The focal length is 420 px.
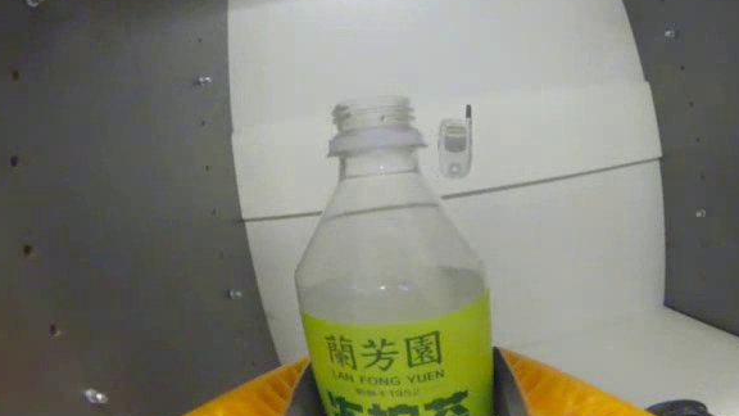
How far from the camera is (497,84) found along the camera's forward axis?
1.070ft

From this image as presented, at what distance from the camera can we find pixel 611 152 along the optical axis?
32.8 cm

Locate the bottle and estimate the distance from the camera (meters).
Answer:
(398,340), 0.099 meters

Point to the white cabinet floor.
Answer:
(731, 392)

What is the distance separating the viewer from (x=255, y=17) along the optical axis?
0.32 meters

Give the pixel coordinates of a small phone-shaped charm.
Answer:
[454,147]

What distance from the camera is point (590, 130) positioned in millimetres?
327

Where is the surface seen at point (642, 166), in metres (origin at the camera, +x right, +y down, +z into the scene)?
(0.260, -0.035, 0.329)

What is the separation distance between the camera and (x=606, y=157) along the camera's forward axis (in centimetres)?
32.9

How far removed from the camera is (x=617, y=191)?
13.12 inches

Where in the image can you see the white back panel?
(449, 45)

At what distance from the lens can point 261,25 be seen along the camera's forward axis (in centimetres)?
32.5

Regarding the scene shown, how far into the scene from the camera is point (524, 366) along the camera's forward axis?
11.8cm
